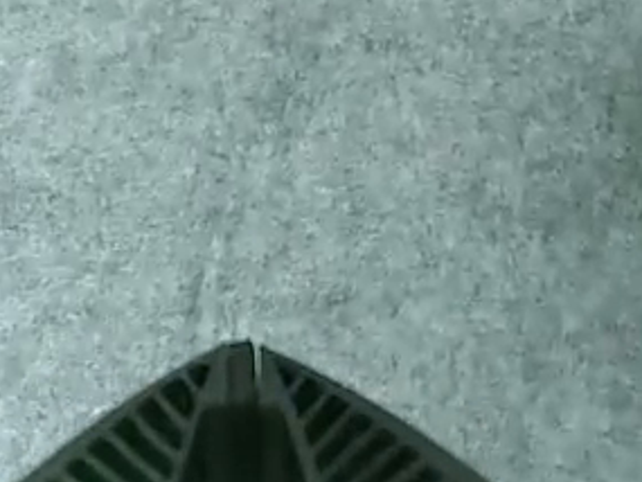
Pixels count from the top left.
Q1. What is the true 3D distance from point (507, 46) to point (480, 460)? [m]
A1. 0.12 m.

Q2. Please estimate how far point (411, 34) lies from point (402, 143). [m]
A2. 0.03 m.

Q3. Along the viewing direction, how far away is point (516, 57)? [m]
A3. 0.30 m.

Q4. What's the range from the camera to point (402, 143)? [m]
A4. 0.30 m.

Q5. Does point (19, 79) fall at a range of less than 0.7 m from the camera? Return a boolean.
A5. True

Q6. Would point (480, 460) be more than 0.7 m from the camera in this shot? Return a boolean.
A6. False

